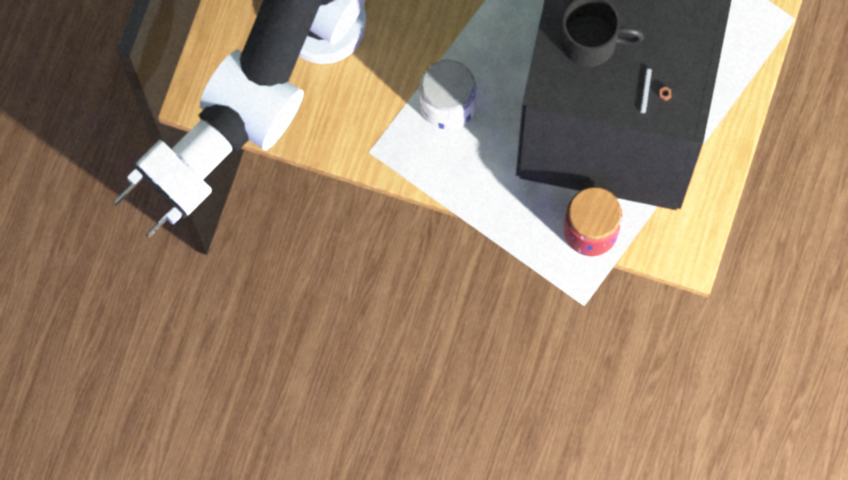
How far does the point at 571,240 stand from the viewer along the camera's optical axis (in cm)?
424.4

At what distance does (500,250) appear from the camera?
5.249 m

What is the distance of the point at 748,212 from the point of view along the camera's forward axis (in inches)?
207.14

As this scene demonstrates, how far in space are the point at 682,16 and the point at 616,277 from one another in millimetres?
1341

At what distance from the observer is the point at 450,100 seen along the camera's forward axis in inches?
166.69

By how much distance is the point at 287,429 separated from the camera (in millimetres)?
5177

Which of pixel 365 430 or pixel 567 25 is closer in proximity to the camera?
pixel 567 25

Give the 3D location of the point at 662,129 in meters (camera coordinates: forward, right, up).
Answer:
(3.915, 0.334, 0.155)

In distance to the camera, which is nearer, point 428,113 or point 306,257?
point 428,113

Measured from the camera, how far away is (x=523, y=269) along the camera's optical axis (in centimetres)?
524.1

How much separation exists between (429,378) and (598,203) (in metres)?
1.089

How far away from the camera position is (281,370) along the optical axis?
17.067 feet

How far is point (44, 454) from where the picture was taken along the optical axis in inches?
203.57

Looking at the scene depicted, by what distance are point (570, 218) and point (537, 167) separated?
104 millimetres

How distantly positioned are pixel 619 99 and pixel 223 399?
4.938 ft

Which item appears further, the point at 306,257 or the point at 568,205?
the point at 306,257

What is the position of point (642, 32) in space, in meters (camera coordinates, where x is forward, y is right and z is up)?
(3.947, 0.309, 0.293)
